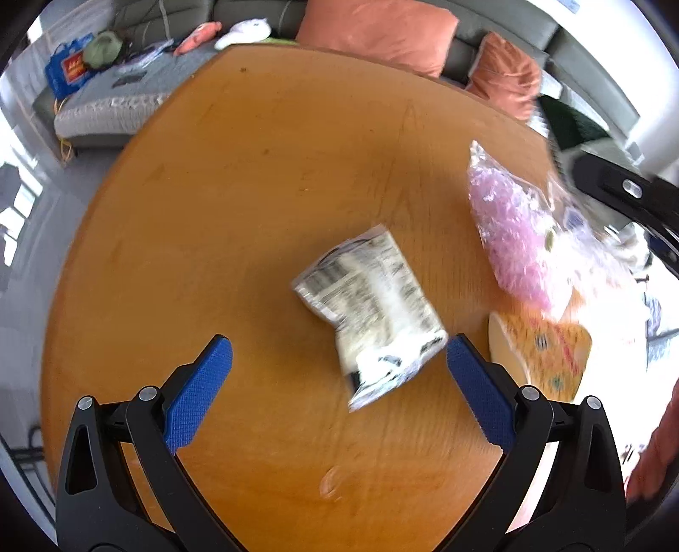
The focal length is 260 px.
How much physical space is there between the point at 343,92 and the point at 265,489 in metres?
0.355

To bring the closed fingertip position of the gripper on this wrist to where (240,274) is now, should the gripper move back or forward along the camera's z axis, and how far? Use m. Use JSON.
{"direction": "forward", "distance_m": 0.030}

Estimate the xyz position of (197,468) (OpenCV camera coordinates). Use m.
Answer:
(-0.092, 0.127, 0.113)

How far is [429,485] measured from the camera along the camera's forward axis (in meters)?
0.130

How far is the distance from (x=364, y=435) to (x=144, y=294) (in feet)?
0.571

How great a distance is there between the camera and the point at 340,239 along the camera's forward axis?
178 millimetres

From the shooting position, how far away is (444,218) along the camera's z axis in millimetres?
198

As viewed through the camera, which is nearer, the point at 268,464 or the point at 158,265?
the point at 268,464

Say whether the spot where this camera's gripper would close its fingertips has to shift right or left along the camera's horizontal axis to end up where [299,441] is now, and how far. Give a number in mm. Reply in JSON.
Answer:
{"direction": "left", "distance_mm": 25}

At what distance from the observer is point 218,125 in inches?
7.87

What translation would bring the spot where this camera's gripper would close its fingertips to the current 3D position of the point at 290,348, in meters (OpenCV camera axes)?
(-0.031, 0.011, 0.020)

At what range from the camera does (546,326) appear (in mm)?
155

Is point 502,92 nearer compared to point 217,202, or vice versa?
point 217,202

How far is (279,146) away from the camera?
19.9 centimetres

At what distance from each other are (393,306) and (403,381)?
2.07 inches

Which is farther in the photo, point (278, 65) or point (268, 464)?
point (278, 65)

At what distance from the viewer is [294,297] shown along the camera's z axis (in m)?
0.161

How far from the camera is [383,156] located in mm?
211

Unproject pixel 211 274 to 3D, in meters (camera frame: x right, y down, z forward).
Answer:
(-0.085, 0.002, 0.157)

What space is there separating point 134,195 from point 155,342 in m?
0.128

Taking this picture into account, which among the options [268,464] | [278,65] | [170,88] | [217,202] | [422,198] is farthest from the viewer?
[170,88]

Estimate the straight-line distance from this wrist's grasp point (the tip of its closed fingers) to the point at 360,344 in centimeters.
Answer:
1.1

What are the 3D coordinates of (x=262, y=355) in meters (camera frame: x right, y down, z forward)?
(-0.047, 0.050, 0.147)

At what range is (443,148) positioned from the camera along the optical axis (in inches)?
8.99

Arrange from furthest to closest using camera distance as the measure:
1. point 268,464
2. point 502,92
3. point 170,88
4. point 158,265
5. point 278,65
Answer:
point 502,92, point 170,88, point 278,65, point 158,265, point 268,464

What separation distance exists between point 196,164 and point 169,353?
15.1 centimetres
